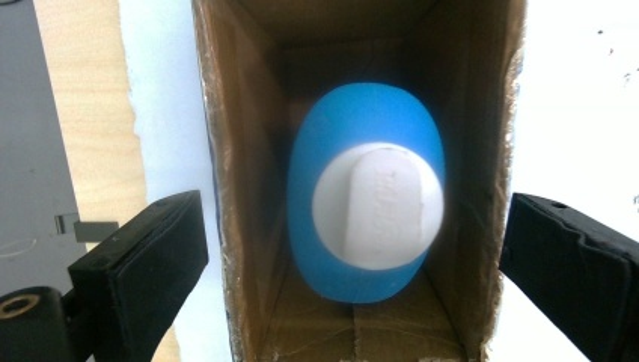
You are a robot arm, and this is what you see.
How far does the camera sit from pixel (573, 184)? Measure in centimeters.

26.7 cm

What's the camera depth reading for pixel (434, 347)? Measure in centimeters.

13.4 cm

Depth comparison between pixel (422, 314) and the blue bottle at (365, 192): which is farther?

pixel (422, 314)

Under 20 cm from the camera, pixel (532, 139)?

no

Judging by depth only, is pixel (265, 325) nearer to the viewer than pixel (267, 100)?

yes

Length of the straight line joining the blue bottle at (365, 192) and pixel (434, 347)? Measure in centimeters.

9.7 cm

